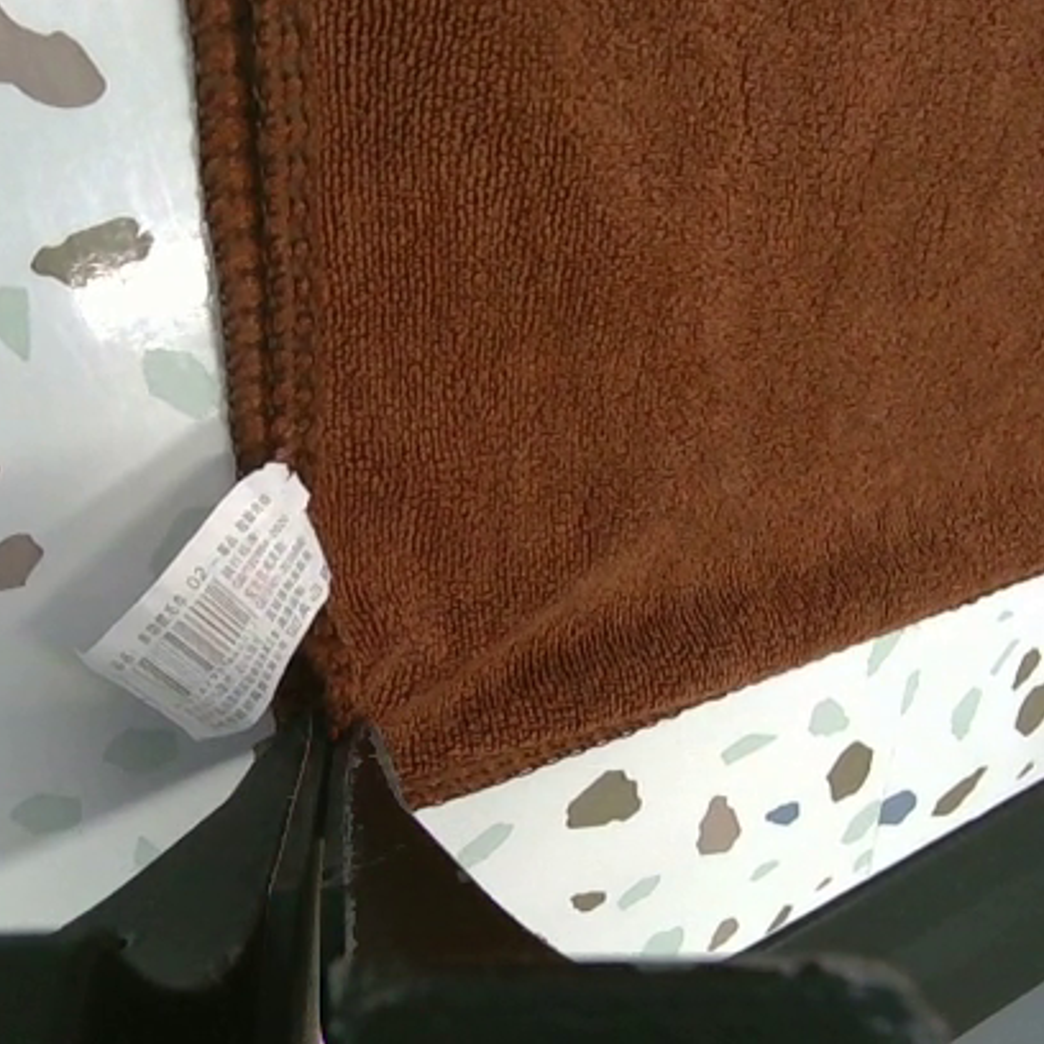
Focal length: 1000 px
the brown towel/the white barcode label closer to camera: the white barcode label
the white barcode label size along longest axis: 1.2 inches
